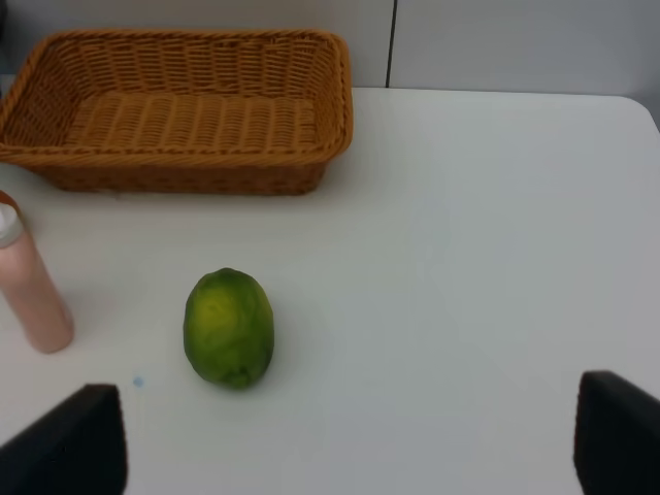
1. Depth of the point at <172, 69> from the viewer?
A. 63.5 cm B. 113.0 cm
A.
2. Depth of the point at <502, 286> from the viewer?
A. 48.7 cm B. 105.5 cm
A.
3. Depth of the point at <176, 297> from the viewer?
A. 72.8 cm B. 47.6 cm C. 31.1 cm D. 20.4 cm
B.
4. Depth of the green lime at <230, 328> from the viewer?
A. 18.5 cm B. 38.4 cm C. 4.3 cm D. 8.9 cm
B.
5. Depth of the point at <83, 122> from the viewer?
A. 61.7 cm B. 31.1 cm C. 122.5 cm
A.
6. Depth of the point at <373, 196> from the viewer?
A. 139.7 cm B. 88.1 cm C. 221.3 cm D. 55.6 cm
D.
